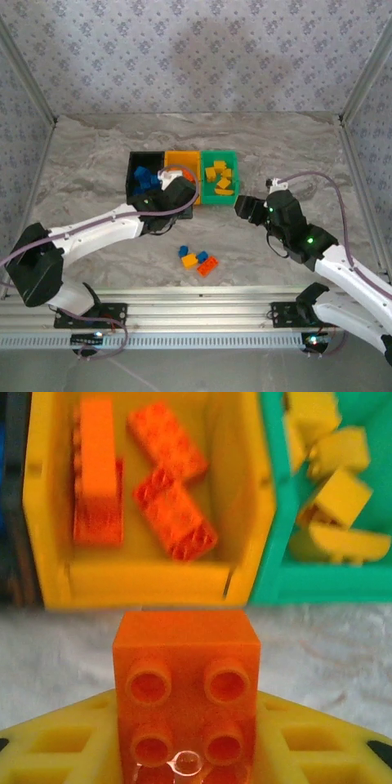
Q: How far to go forward till I'm level with the orange-yellow container @ (145, 584)?
A: 97 mm
Q: Work out whether, in its camera frame, the gripper shifts up or down to point straight at the orange-red lego @ (186, 694).
A: Up
Q: Would a move to the left bring the gripper in line with the orange-yellow container @ (145, 584)? Answer yes or no.
A: Yes
